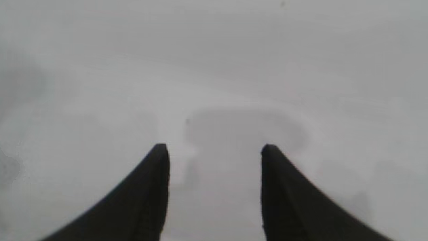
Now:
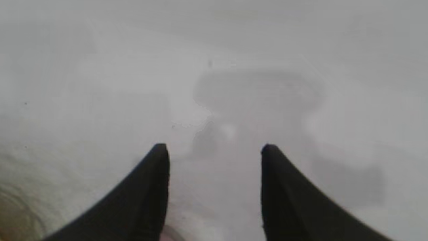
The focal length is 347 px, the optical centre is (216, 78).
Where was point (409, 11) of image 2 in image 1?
[367, 65]
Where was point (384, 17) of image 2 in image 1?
[345, 71]
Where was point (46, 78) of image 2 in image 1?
[23, 139]
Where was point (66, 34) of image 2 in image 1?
[44, 95]
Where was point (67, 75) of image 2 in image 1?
[44, 135]
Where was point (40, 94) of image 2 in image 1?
[16, 156]
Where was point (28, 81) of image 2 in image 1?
[5, 144]
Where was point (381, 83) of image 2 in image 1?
[347, 134]
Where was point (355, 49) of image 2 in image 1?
[321, 101]
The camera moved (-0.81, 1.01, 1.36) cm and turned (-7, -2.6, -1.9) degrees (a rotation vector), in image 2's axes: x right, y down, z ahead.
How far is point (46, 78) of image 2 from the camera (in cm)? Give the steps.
In image 1: (23, 139)
Lens distortion: small
With the camera's turn undone = (23, 139) rotated by (7, 2.6, 1.9) degrees = (44, 89)
Parallax in y = 89 − 78 = 11 px
Pixels from centre = 89 − 78 = 11 px
Depth = (focal length × move down − pixels from centre × move ahead) ÷ parallax = (347 × 1.01 − 11 × 1.36) ÷ 11 = (350.47 − 14.96) ÷ 11 = 335.51 ÷ 11 = 30.5 cm
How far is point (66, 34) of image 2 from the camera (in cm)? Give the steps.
In image 1: (44, 95)
Lens distortion: small
With the camera's turn undone = (44, 95) rotated by (7, 2.6, 1.9) degrees = (63, 47)
Parallax in y = 47 − 34 = 13 px
Pixels from centre = 47 − 78 = -31 px
Depth = (focal length × move down − pixels from centre × move ahead) ÷ parallax = (347 × 1.01 − (-31) × 1.36) ÷ 13 = (350.47 − (-42.16)) ÷ 13 = 392.63 ÷ 13 = 30.2 cm
